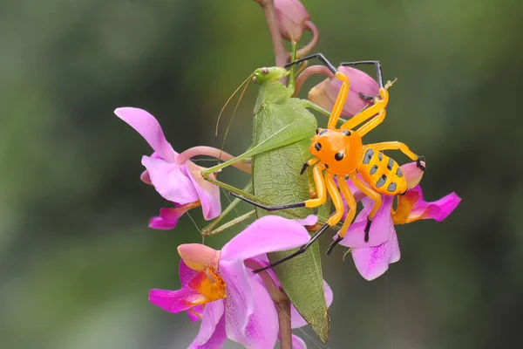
Input: Before I go further, how long is the green katydid?
a: 4.7 cm
b: 8.7 cm
c: 16.1 cm
Output: a
Input: What's the depth of the green katydid in this frame?
a: 30.9 cm
b: 15.9 cm
Output: b
Input: Please give distance of the pink orchid flower at (385, 223) from the green katydid at (286, 182).
Output: 2.0 cm
